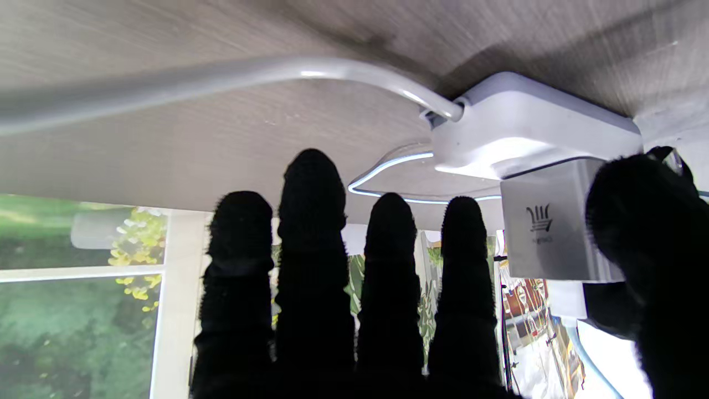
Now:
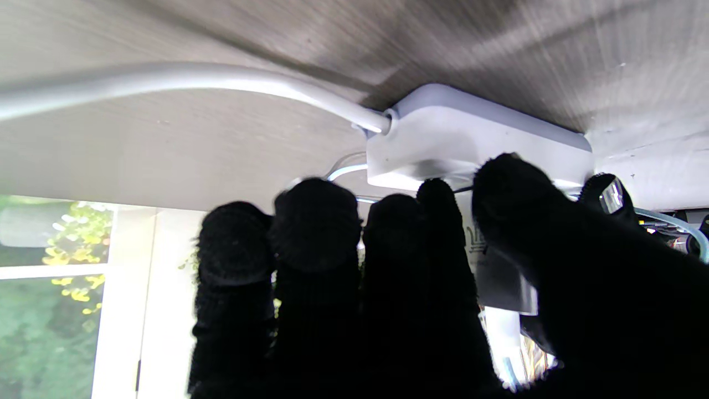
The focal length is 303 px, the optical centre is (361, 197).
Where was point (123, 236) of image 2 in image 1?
[176, 239]
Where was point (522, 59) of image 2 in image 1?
[582, 45]
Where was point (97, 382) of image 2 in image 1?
[154, 376]
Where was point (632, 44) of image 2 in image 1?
[683, 24]
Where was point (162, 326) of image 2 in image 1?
hidden
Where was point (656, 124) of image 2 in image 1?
[705, 103]
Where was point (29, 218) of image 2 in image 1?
[97, 223]
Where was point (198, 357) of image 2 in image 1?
on the gripper
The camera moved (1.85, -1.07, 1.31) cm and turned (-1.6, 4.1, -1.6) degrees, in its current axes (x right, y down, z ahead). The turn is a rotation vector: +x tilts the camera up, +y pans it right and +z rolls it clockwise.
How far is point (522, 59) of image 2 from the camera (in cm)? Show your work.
Match in image 1: (582, 45)
Lens distortion: small
Without the rotation = (582, 45) rotated by (1.6, -4.1, 1.6) degrees = (557, 48)
Shift in x = 557 - 522 = 35 px
Pixels from centre = 557 - 361 = 196 px
Depth = (focal length · move right - pixels from centre · move ahead) / shift = (303 · 1.85 - 196 · 1.31) / 35 = (560.55 - 256.76) / 35 = 303.79 / 35 = 8.7 cm
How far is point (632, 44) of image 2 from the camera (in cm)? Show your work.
Match in image 1: (683, 24)
Lens distortion: too large to triangulate
Depth by eye ≈ 7.8 cm
